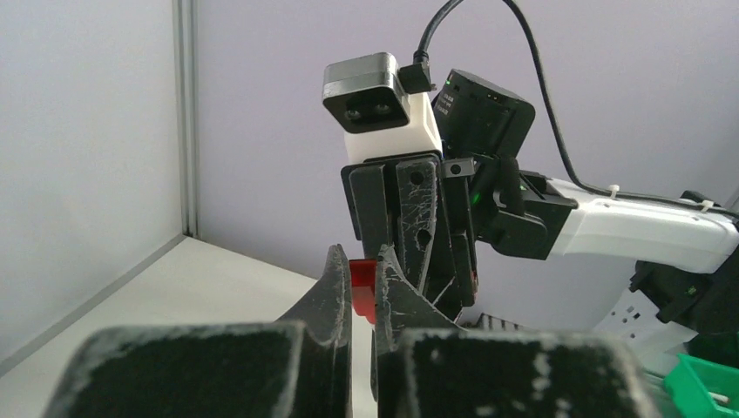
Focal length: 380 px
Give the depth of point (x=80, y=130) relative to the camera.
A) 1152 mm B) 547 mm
B)
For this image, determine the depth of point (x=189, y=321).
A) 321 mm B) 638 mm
B)
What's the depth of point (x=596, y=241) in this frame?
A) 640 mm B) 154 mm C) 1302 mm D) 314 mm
D)
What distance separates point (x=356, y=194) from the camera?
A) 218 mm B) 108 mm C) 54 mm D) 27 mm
A)
